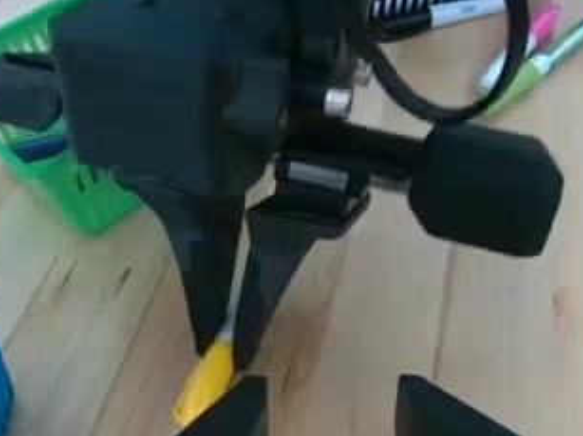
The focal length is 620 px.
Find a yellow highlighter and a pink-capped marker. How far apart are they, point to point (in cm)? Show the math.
Yellow highlighter: at (209, 380), depth ~ 22.8 cm
Pink-capped marker: at (547, 18), depth ~ 34.6 cm
Difference across the image ~ 26.0 cm
Depth difference = 34.6 - 22.8 = 11.8 cm
Straight-line distance = sqrt(difference across the image**2 + depth difference**2) = sqrt(26.0**2 + 11.8**2) = 28.6 cm
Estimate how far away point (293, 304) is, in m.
0.259
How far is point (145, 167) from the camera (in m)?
0.141
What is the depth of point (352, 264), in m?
0.269
